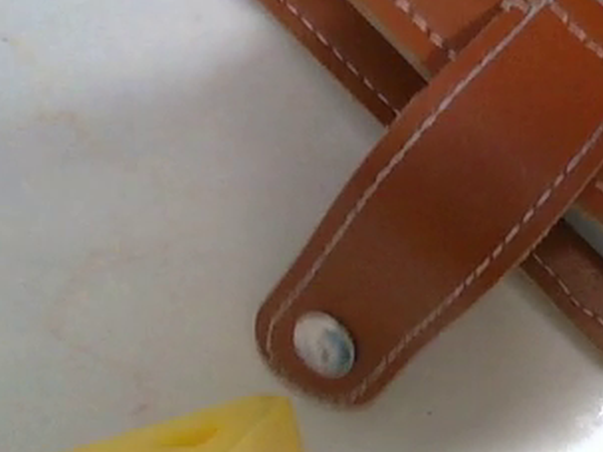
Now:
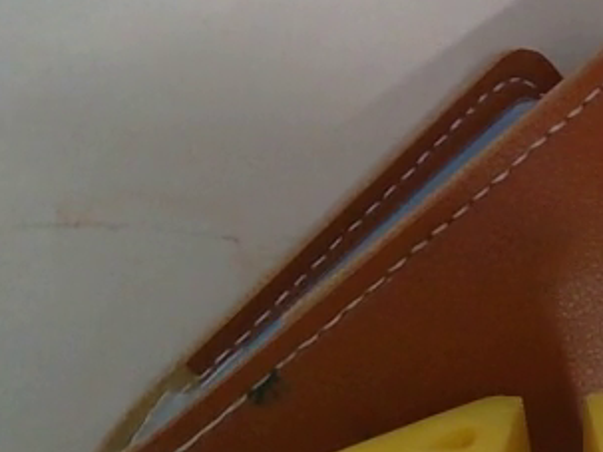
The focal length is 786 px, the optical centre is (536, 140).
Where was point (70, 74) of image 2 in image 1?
out of view
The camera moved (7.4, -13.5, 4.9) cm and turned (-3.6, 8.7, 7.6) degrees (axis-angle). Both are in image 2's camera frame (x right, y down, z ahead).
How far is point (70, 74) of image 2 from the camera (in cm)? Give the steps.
Same point in image 1: out of view, so can't triangulate
Depth by eye ≈ 8.6 cm
